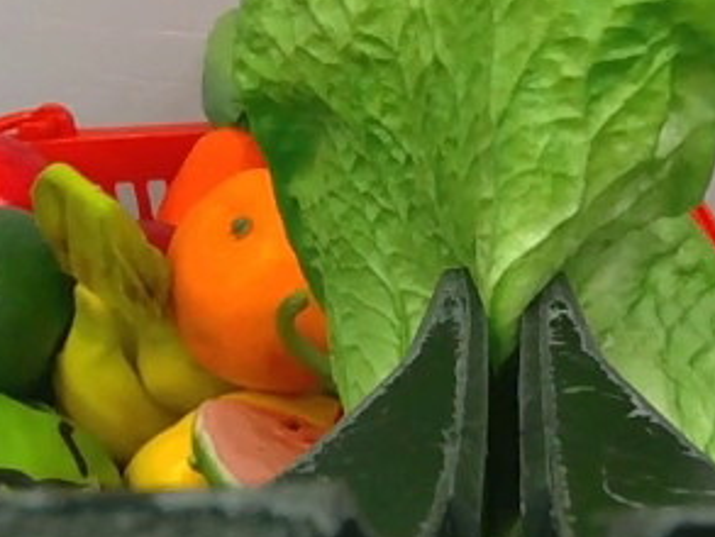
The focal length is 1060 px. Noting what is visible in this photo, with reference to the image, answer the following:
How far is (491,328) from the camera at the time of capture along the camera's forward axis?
12.0 cm

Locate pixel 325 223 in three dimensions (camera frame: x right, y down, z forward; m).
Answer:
(-0.004, -0.006, 0.145)

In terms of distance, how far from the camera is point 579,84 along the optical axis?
11.9 cm

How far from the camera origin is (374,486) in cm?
8.0

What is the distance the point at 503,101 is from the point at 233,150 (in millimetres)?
397

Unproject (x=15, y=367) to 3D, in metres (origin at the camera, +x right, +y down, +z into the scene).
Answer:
(-0.106, 0.030, 0.361)

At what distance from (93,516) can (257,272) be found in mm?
300

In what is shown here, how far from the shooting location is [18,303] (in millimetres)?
363

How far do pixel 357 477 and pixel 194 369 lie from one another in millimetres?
302

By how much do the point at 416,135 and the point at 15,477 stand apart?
21.3 centimetres

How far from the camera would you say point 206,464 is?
321mm

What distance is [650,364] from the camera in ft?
0.470

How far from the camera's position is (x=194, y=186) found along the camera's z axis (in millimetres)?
498

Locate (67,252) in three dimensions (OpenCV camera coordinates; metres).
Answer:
(-0.092, -0.006, 0.361)

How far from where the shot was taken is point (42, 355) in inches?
14.56

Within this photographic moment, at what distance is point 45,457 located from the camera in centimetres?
31.7
